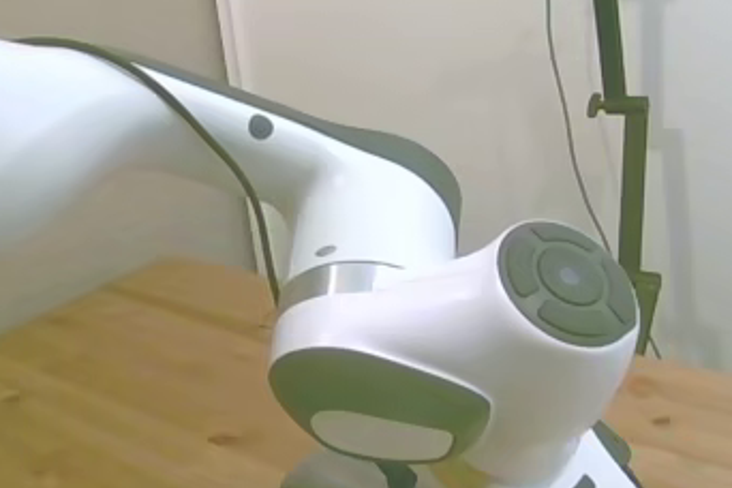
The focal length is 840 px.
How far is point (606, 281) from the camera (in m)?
0.38
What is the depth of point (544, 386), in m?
0.38
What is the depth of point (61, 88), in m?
0.37
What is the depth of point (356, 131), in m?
0.48
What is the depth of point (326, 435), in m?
0.42
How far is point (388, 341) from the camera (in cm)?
39.1
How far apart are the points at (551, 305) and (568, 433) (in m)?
0.09
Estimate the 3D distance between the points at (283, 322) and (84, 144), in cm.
13.6
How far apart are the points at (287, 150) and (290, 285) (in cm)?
7.4
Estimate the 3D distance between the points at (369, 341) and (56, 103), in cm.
17.9
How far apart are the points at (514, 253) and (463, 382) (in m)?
0.07
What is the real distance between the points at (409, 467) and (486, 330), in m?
0.27
